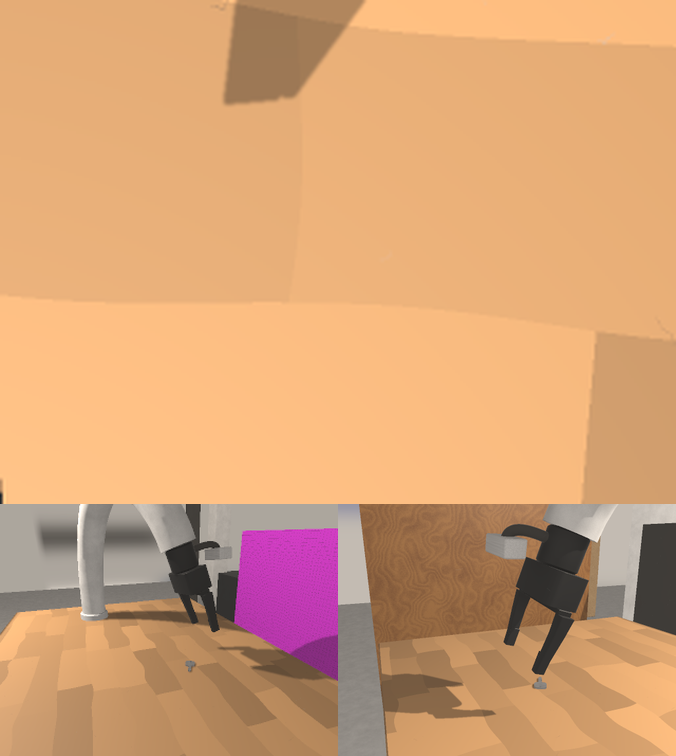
- Work out how far the surface at column 230, row 54 is from the camera's viewpoint. In millimetres, please.
- around 209 mm
- From the camera, how far is the surface at column 648, row 395 in millimetres?
- around 214 mm
- What's the distance to the surface at column 135, row 180 from the camera position in millimetres?
- around 209 mm
- What's the depth of the surface at column 161, row 6 in this frame in millimetres?
- around 208 mm
